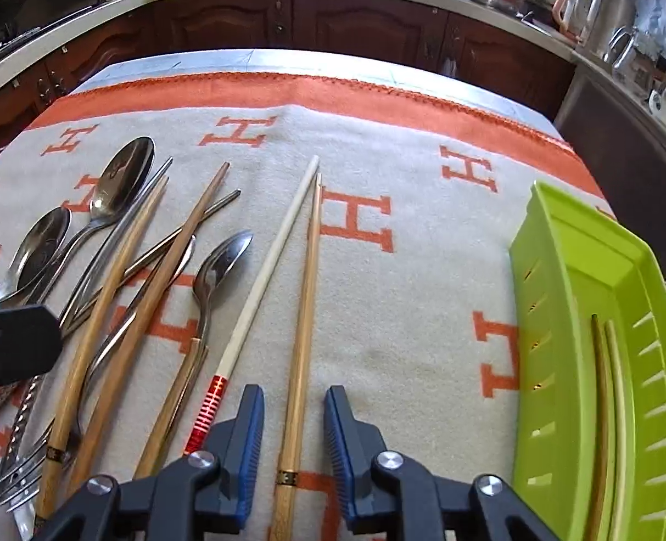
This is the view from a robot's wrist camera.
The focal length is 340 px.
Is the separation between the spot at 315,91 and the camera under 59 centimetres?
Yes.
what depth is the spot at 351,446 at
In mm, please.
Estimated at 85 millimetres.
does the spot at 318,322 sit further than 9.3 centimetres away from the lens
Yes.
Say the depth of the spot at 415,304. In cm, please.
Estimated at 15.7 centimetres.
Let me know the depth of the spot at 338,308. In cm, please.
Estimated at 15.1 centimetres.
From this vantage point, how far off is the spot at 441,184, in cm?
Roughly 21.8 centimetres.
